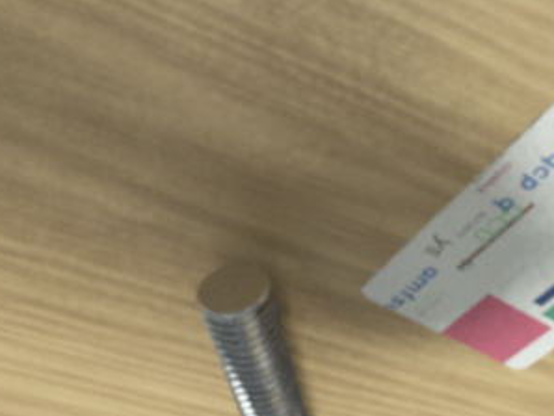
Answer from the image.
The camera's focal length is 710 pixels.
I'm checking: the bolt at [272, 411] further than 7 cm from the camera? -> Yep
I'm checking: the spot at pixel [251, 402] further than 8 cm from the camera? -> Yep
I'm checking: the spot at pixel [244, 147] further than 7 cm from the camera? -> Yep
